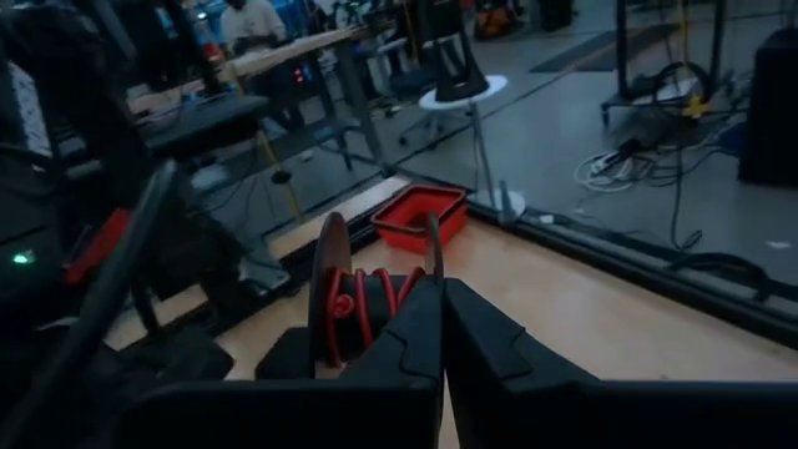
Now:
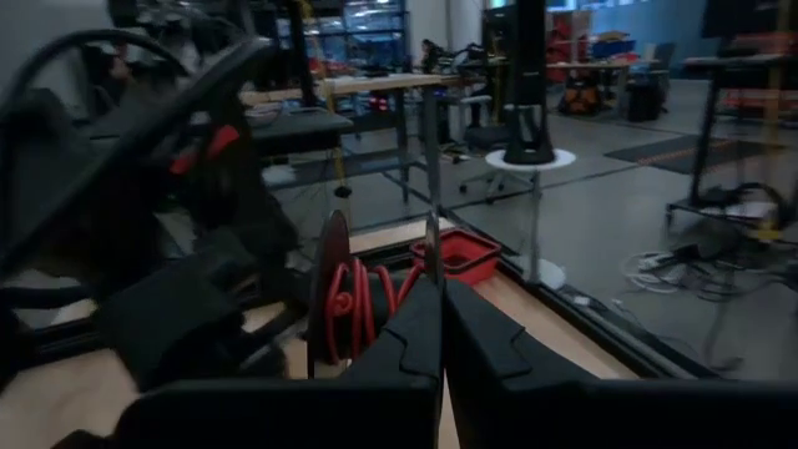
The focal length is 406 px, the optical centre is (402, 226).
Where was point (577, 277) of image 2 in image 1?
[535, 197]
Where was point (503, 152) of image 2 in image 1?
[434, 93]
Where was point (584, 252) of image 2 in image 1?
[536, 172]
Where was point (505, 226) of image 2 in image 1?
[455, 167]
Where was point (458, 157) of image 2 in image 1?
[389, 110]
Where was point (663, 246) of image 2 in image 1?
[607, 146]
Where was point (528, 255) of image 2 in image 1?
[485, 189]
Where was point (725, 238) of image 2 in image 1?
[660, 124]
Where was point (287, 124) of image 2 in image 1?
[194, 119]
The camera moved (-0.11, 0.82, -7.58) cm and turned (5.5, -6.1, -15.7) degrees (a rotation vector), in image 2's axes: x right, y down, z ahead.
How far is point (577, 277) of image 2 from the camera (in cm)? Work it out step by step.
Same point in image 1: (535, 197)
Lens distortion: small
Corrected for the turn = (535, 197) rotated by (-5.5, 6.1, 15.7) degrees = (582, 280)
Shift in x = 582 - 577 = 5 px, too small to triangulate
Estimated depth ≈ 209.3 cm
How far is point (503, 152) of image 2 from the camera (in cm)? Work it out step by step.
Same point in image 1: (434, 93)
Lens distortion: small
Corrected for the turn = (434, 93) rotated by (-5.5, 6.1, 15.7) degrees = (506, 152)
Shift in x = 506 - 503 = 3 px, too small to triangulate
Estimated depth ≈ 198.0 cm
